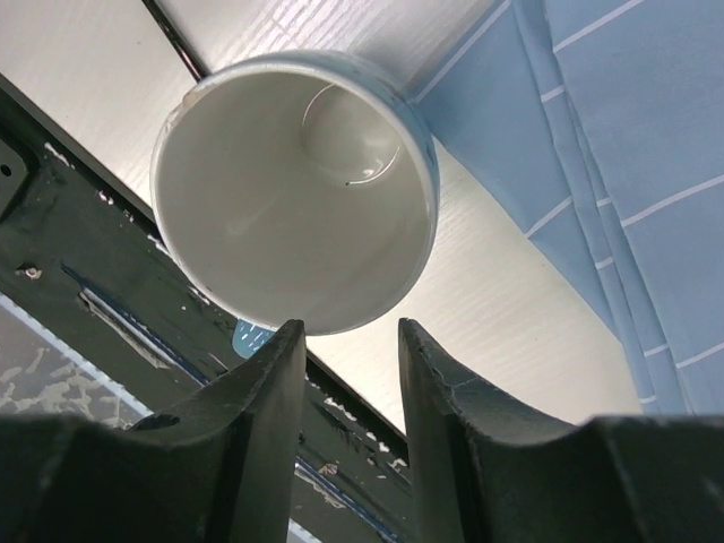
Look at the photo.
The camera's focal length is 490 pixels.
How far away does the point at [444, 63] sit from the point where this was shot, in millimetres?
The camera is 200 mm from the point at [444, 63].
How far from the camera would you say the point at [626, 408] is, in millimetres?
I'd say 275 mm.
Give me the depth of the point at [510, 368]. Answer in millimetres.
Roughly 275 mm from the viewpoint.
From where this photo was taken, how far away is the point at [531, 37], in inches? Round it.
That's 7 in.
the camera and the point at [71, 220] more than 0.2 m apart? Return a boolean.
true
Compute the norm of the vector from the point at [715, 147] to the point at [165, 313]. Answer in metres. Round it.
It's about 0.29 m.
